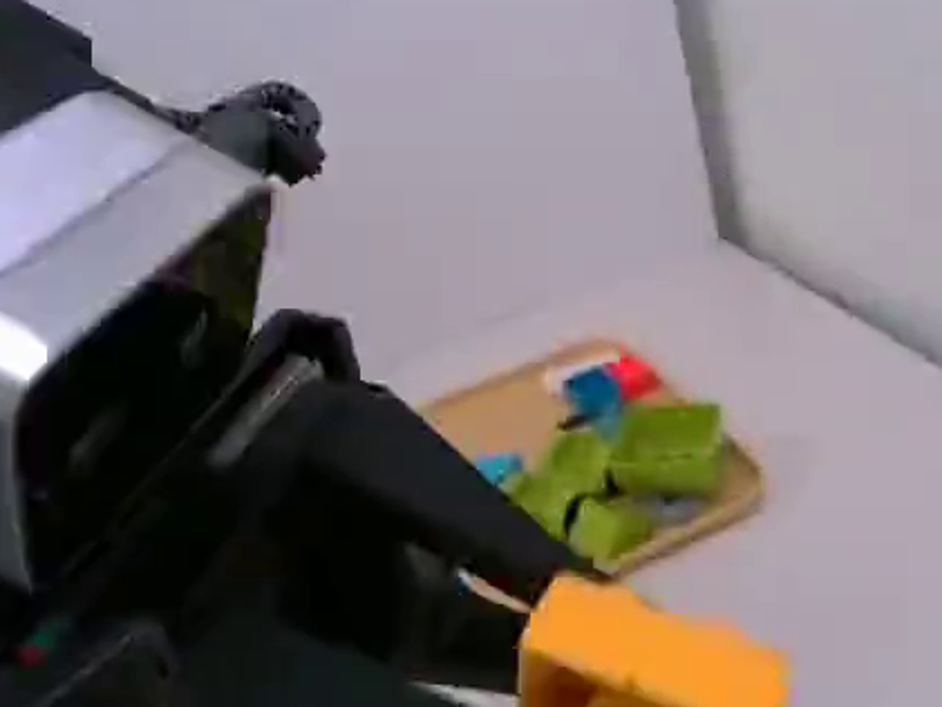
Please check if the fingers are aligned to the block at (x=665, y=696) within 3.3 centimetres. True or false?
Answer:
true
